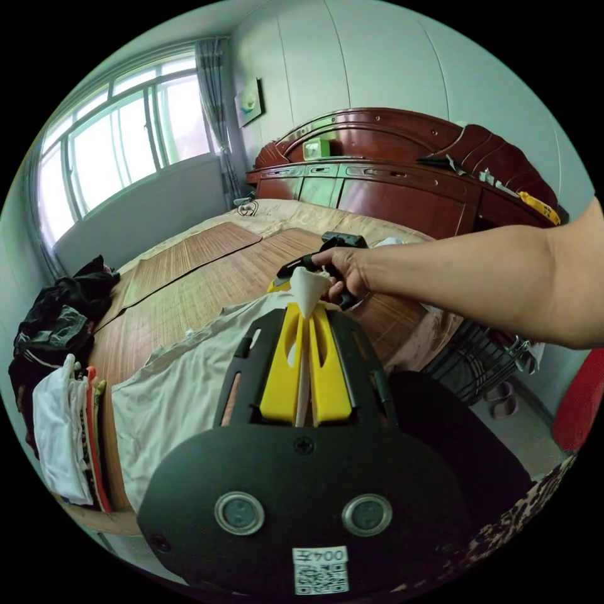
If I'm looking through this camera, how far away is the spot at pixel 195,380?
A: 72.0 cm B: 34.7 cm
=> B
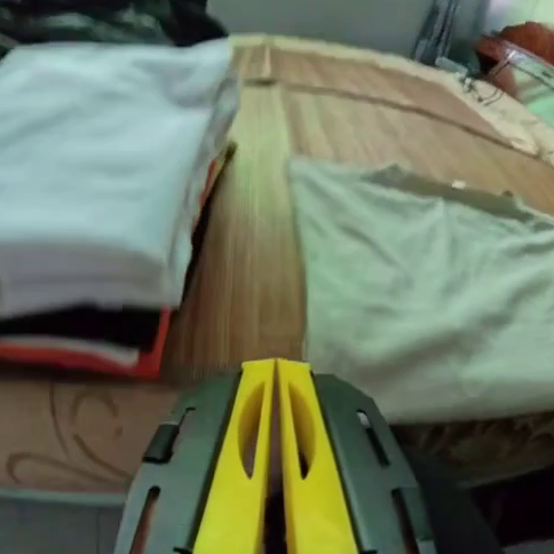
If I'm looking through this camera, how far away is the spot at pixel 161,258?
A: 16.8 cm B: 33.4 cm
=> A
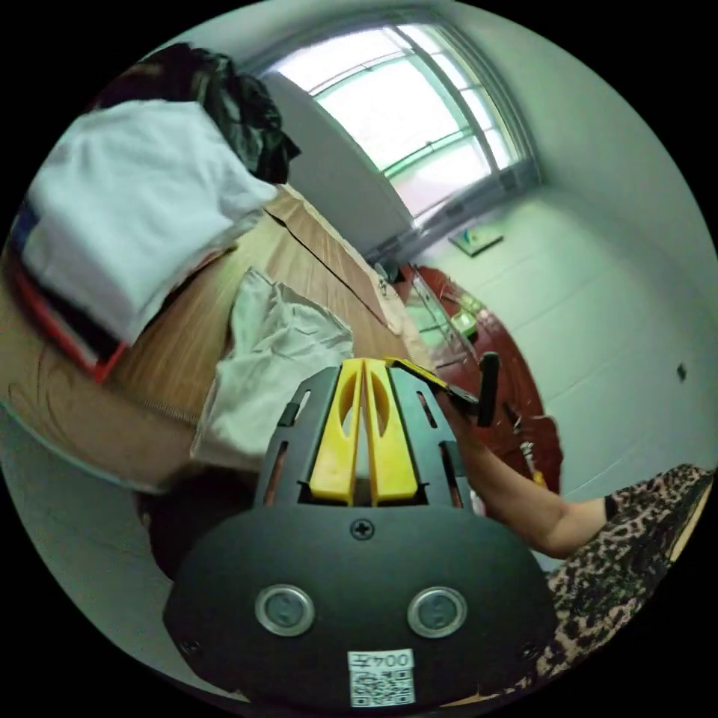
If I'm looking through this camera, how far away is the spot at pixel 231,321?
A: 49.3 cm B: 31.1 cm
=> B
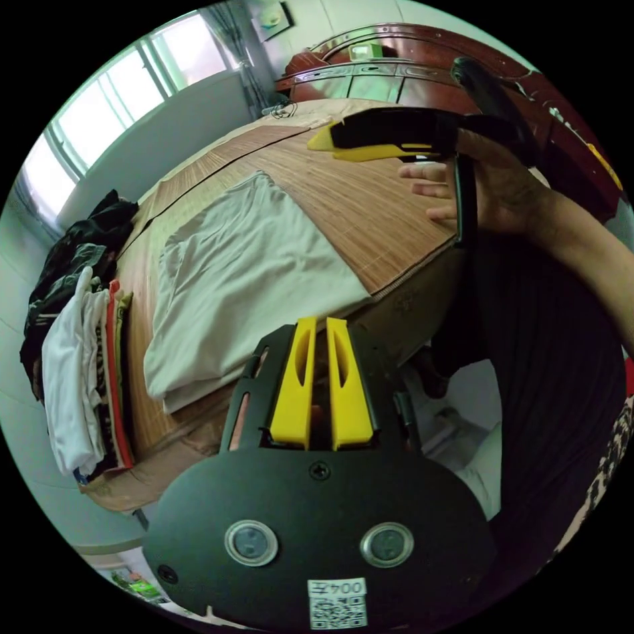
If I'm looking through this camera, how far away is the spot at pixel 423,399?
A: 61.5 cm B: 33.8 cm
=> A
